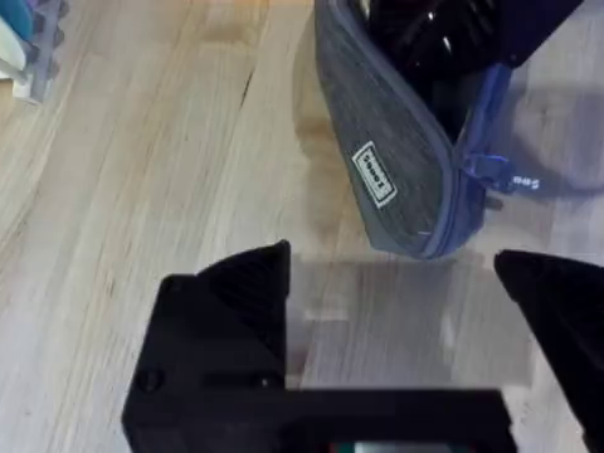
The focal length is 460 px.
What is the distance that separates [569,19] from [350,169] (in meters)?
0.198

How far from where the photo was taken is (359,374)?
0.299 m

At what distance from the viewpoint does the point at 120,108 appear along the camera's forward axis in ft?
1.157

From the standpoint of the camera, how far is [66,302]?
325mm

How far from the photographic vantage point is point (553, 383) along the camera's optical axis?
0.289 metres

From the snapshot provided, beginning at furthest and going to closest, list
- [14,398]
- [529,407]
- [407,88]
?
[14,398] > [529,407] > [407,88]

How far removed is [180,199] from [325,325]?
0.452ft

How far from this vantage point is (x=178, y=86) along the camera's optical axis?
1.156 feet

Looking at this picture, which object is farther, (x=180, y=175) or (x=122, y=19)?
(x=122, y=19)

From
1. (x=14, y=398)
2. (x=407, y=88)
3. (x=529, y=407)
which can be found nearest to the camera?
(x=407, y=88)

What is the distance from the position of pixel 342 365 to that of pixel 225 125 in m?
0.191

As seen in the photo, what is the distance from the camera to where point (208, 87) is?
0.350 meters

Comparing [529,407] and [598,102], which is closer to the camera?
[529,407]

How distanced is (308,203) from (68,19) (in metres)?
0.254

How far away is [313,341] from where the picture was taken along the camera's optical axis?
1.002ft

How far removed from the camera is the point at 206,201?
0.331 meters

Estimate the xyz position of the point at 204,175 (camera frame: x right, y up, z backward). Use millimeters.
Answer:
(-72, 37, -336)

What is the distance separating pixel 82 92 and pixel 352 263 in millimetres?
250

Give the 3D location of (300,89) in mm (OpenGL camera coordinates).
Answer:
(-2, 102, -343)

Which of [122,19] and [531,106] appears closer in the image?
[531,106]

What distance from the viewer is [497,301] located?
30.1 centimetres

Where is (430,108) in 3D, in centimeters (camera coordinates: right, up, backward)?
(6.7, 6.1, -24.1)

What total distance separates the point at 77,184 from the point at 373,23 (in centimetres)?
24.1
